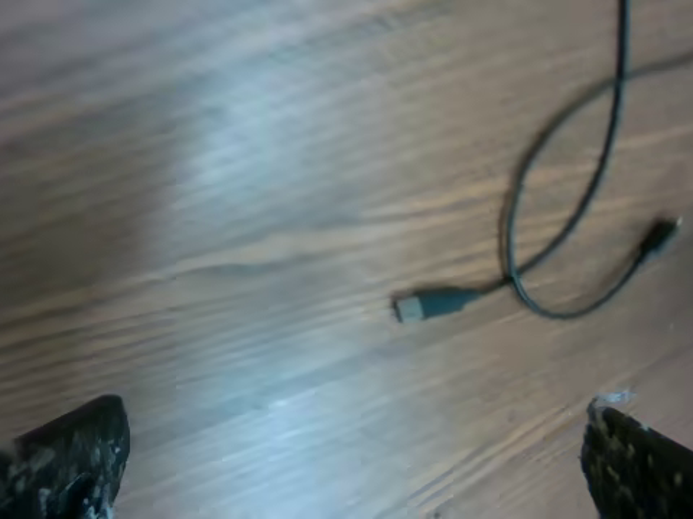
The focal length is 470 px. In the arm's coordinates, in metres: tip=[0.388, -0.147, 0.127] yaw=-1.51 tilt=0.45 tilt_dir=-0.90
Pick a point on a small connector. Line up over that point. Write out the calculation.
Small connector: at (429, 303)
Going straight down, the gripper lands at: (252, 276)
Offset right in the image ≈ 0.095 m
Offset up in the image ≈ -0.022 m
Image right, in the arm's axes = (cos(yaw), sin(yaw)) = (cos(-1.51), sin(-1.51)) = (0.061, -0.998)
Image up, in the arm's axes = (-sin(yaw), cos(yaw)) = (0.998, 0.061)
Move = offset right * image right + offset up * image up = 0.095 * (0.061, -0.998) + (-0.022) * (0.998, 0.061) = (-0.016, -0.096) m
New position = tip + move = (0.388, -0.147) + (-0.016, -0.096) = (0.372, -0.243) m
Distance to move = sqrt((-0.016)^2 + (-0.096)^2) = 0.097 m
Lined up already (within 0.02 m)? 0.097 >= 0.02, so no
